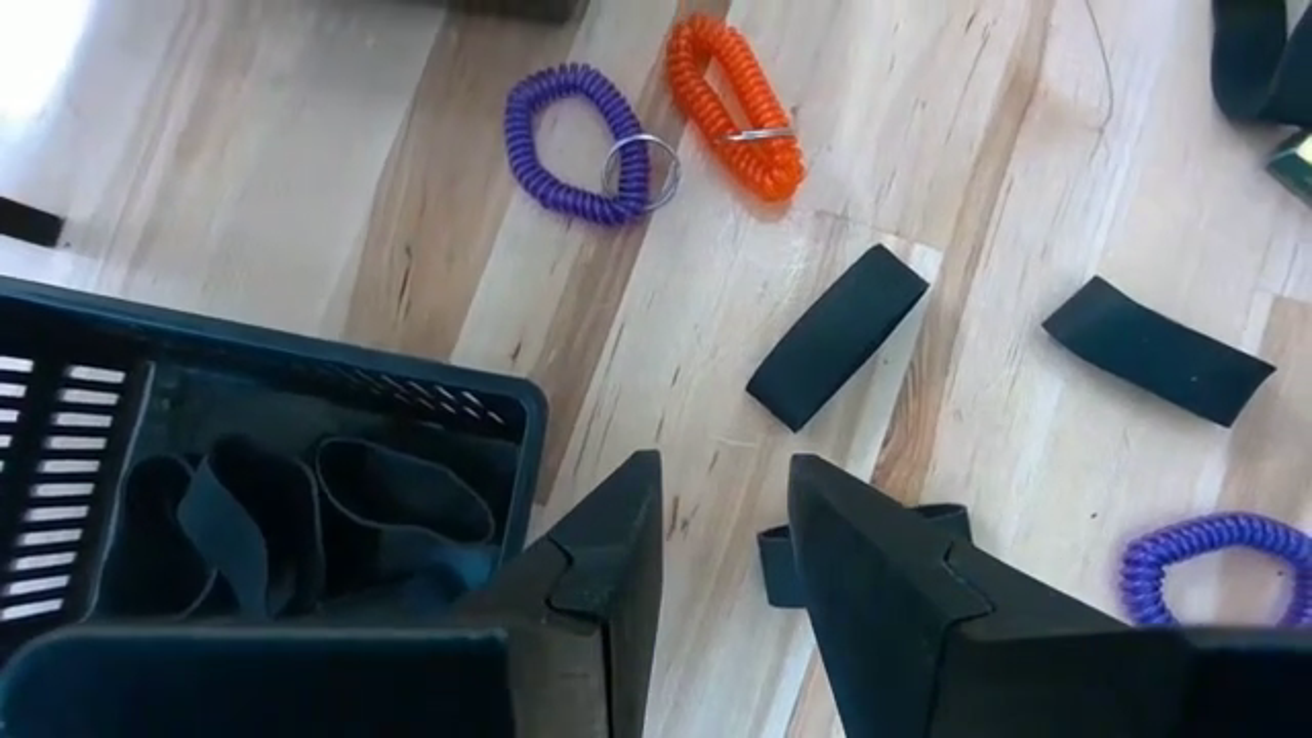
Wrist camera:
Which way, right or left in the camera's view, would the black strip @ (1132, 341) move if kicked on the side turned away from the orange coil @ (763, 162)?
left
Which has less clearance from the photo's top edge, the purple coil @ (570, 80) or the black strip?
the purple coil
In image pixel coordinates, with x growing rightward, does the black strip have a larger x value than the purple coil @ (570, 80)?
yes
